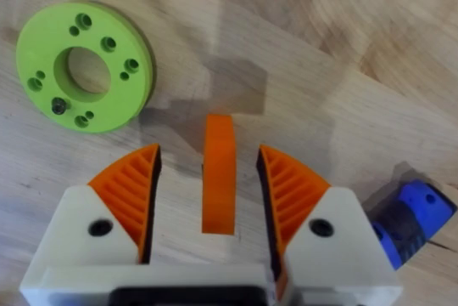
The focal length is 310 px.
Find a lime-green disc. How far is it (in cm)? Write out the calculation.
Location: (69, 25)
Edges: (17, 65), (153, 70)
Size in the image = sqrt((153 - 17)^2 + (70 - 65)^2) = 136 px
Real size ≈ 9.1 cm
Distance from the camera = focal length * real size / size in the image = 310 * 9.1 / 136 = 20.7 cm
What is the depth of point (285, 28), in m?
0.22
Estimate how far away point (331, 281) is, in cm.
9.8
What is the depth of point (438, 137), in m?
0.26
